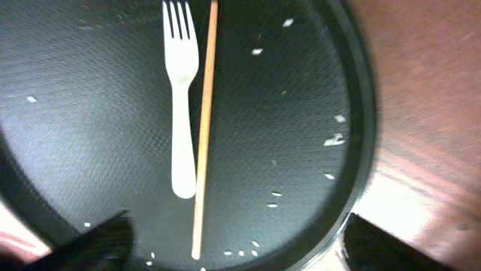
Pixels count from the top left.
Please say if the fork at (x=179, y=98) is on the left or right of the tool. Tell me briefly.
Left for the fork at (x=179, y=98).
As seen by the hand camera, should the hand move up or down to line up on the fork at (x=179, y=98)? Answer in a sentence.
The answer is up.
